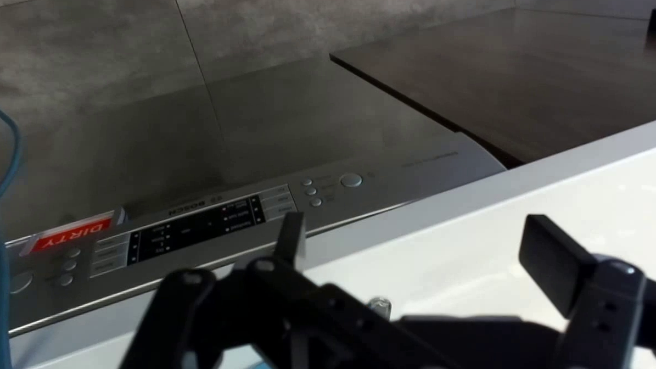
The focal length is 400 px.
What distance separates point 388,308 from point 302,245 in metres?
0.21

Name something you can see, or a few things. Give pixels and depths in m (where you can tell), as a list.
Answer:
- red DIRTY sign (72, 233): 0.420 m
- large round button (351, 180): 0.392 m
- dark display (198, 228): 0.369 m
- blue cable (0, 288)

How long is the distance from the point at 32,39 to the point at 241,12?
476 millimetres

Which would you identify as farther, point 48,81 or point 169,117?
point 48,81

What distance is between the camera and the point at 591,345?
0.245 feet

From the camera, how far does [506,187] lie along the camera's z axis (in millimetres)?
336

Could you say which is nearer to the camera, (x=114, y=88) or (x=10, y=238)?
(x=10, y=238)

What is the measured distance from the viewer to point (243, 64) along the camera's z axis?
108.9 cm

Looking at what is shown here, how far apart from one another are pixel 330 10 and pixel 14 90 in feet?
2.59

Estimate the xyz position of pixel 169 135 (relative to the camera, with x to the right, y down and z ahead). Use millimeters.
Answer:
(-269, -84, 696)

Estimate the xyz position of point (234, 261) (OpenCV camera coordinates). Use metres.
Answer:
(-0.076, 0.063, 0.332)

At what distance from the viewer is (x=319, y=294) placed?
94 millimetres

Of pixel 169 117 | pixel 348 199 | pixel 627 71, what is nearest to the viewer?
pixel 348 199

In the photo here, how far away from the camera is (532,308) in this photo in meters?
0.38

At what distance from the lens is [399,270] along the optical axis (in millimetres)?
323

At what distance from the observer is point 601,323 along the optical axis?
8.3cm

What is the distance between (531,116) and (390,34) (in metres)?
0.76

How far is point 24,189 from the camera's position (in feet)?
1.93
